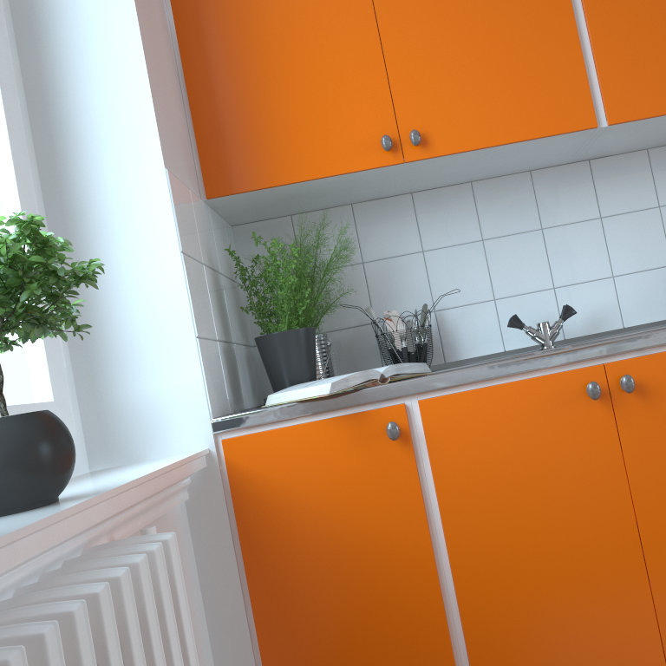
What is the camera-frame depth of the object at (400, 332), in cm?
226.9
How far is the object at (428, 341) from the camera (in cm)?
222.9
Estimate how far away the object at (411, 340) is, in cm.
224.6
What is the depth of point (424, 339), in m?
2.198
